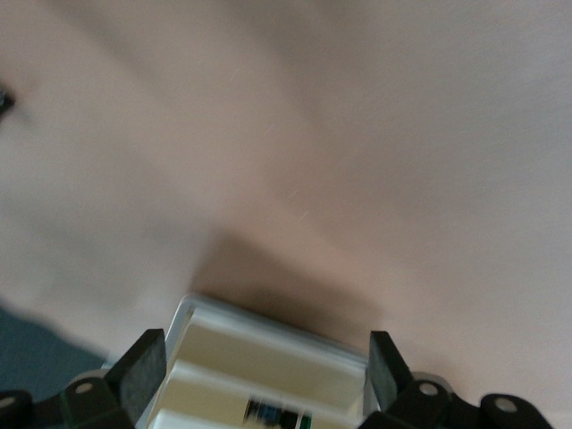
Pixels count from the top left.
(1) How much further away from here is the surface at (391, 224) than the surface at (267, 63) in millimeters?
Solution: Just about 78 millimeters.
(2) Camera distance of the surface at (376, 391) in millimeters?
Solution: Looks like 136 millimeters.
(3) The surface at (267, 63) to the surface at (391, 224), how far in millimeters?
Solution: 157 millimeters or so.
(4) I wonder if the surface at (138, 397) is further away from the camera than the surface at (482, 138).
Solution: Nope
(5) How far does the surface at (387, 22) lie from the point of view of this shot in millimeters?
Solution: 175 millimeters.
